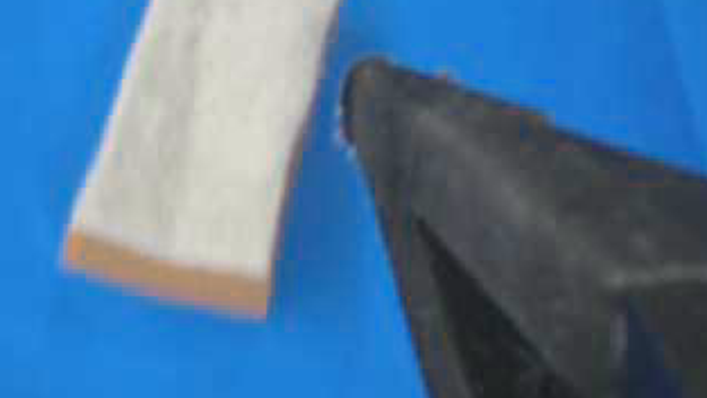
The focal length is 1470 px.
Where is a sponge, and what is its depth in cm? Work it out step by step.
Position in the image: (208, 116)
Endpoints: (115, 98), (302, 143)
Size in the image = √((302 - 115)² + (143 - 98)²) = 192 px
Real size ≈ 5.4 cm
Depth = focal length · real size / size in the image = 1470 · 5.4 / 192 = 41.3 cm
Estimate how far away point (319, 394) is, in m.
0.400
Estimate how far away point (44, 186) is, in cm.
43.3
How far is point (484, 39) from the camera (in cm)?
46.2
